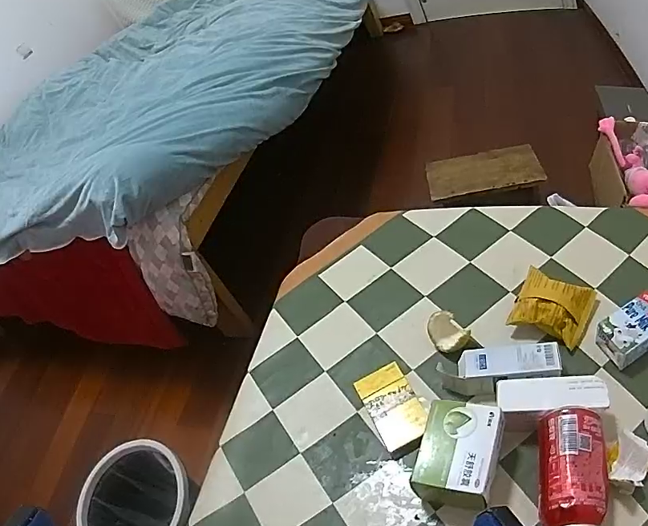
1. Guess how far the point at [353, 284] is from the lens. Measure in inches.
Estimated at 26.1 inches.
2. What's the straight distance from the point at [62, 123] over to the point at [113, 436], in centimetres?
That's roughly 120.0 centimetres.
